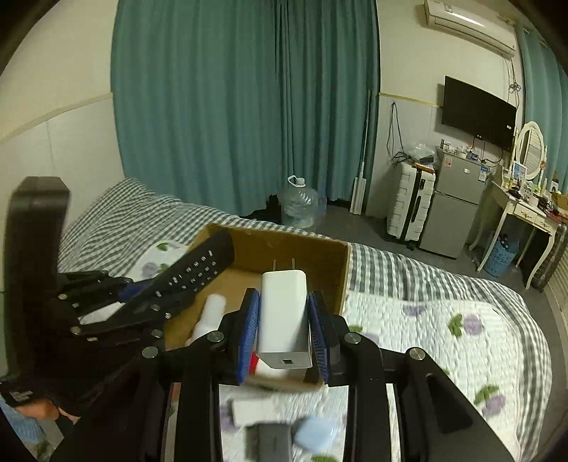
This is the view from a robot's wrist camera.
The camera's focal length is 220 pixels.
pixel of the quilted floral bedspread = x=443, y=341
distance from camera to the white adapter (inches) = 9
distance between point x=183, y=267 and point x=308, y=129 (inches) = 83
camera range to point x=189, y=265 (inches) = 7
distance camera to the white charger (inches) = 4
fridge position in the image = x=458, y=213
